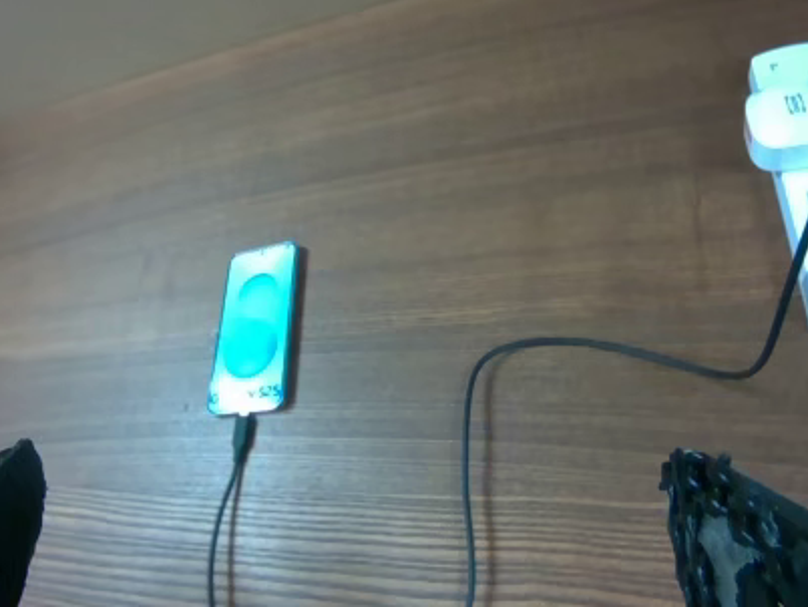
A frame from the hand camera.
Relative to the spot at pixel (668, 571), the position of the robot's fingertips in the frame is higher.
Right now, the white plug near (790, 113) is 15.9 in from the gripper tips.
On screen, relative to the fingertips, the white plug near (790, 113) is higher.
